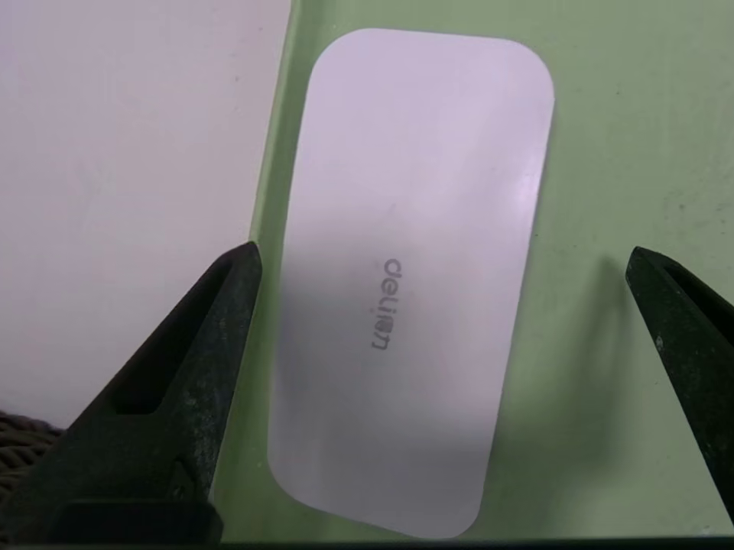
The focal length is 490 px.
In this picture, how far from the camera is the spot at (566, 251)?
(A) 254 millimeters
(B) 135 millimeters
B

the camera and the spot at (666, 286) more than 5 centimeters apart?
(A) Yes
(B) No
A

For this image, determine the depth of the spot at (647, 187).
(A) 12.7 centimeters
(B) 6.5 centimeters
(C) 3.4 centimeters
A

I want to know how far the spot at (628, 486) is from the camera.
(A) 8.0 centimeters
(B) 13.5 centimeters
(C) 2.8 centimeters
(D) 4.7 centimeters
B

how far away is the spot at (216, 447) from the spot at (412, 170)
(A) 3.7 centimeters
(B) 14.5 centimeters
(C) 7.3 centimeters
C

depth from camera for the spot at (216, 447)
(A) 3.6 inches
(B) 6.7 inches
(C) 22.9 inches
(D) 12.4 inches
A

